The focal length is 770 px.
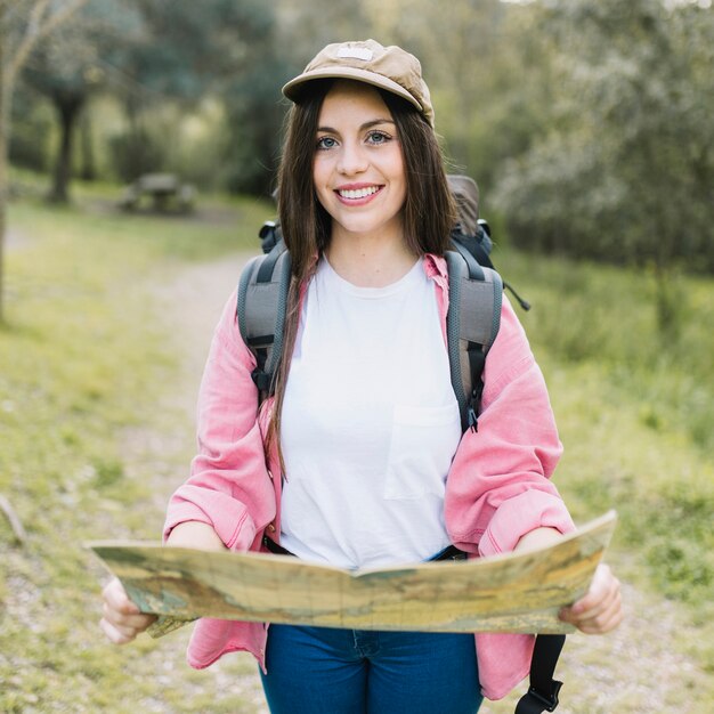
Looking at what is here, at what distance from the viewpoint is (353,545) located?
155cm

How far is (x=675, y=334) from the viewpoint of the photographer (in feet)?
28.7

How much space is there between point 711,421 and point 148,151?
23.6m

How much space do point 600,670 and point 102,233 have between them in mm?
13023

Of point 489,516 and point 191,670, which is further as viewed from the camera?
point 191,670

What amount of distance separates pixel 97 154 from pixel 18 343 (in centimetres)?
2463

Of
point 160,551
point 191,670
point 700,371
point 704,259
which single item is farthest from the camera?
point 704,259

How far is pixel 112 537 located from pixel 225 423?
2.76 meters

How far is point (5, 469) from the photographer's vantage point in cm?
423

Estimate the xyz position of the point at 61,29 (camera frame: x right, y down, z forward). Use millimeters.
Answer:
(-2951, -3270, 7699)

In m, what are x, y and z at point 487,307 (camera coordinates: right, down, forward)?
(0.26, -0.10, 1.53)

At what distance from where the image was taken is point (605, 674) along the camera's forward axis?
331 centimetres

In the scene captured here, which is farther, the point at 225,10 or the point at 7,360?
the point at 225,10

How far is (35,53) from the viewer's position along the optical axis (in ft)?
35.8

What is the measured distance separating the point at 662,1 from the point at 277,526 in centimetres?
808

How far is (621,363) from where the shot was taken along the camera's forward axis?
24.6ft

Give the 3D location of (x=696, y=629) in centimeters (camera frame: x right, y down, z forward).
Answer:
(157, 126, 356)

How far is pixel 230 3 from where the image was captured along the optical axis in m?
17.4

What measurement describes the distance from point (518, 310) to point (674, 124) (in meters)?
2.62

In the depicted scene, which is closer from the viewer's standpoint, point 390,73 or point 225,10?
point 390,73

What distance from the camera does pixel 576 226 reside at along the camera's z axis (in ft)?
49.8

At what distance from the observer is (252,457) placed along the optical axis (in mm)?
1521

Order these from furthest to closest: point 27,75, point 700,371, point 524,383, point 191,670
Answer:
point 27,75 → point 700,371 → point 191,670 → point 524,383
